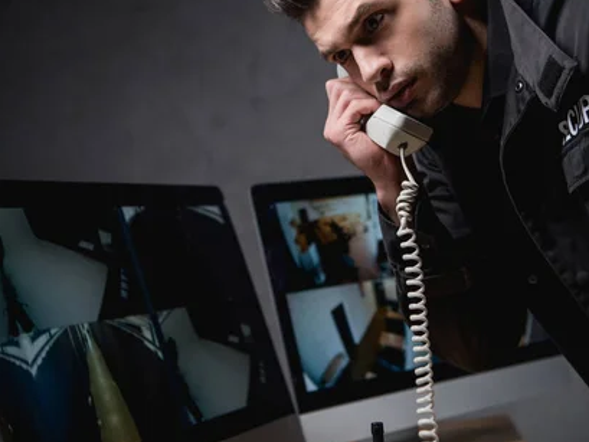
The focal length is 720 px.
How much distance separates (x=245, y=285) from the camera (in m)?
1.48

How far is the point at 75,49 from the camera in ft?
6.43

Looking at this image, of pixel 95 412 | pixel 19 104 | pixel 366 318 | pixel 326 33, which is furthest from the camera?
pixel 19 104

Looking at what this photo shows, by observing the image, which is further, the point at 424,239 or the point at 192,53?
the point at 192,53

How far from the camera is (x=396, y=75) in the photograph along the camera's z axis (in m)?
1.32

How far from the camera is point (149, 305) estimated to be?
1208 millimetres

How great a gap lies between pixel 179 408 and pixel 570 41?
84 cm

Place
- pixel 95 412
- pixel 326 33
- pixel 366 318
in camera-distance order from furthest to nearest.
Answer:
1. pixel 366 318
2. pixel 326 33
3. pixel 95 412

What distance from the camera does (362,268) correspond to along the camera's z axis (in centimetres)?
161

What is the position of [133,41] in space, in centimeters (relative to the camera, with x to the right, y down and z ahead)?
(-45, -50, 202)

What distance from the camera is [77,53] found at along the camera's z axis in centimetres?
196

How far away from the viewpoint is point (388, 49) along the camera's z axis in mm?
1295

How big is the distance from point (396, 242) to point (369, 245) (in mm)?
165

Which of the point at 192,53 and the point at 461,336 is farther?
the point at 192,53

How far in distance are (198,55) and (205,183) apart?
14.7 inches

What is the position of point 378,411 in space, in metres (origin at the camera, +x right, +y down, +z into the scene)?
(0.17, 0.39, 1.49)

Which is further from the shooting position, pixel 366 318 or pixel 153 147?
pixel 153 147

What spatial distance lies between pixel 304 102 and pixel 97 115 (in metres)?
0.60

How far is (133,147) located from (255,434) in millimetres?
984

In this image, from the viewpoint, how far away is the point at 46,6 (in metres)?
1.93

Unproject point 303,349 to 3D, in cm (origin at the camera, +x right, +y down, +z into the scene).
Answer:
(2, 26, 148)

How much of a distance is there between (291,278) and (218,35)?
2.99ft

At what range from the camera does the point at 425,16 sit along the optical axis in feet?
4.24
